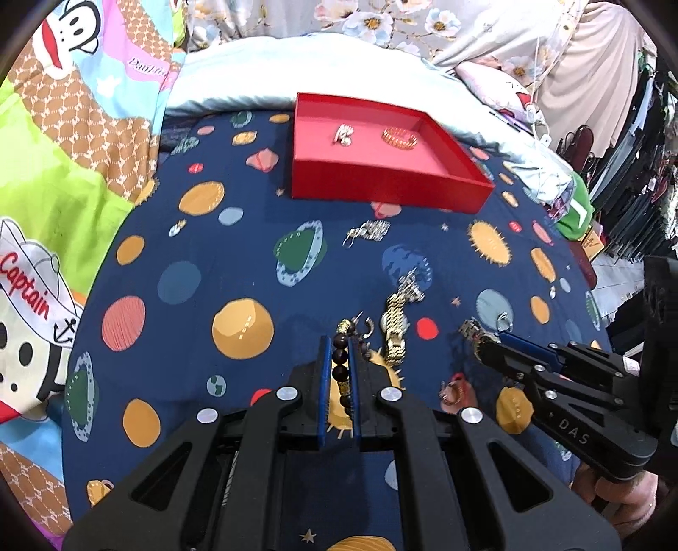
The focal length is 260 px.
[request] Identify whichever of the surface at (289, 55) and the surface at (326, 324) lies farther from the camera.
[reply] The surface at (289, 55)
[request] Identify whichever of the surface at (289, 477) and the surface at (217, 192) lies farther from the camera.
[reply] The surface at (217, 192)
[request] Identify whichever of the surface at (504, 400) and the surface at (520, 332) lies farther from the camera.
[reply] The surface at (520, 332)
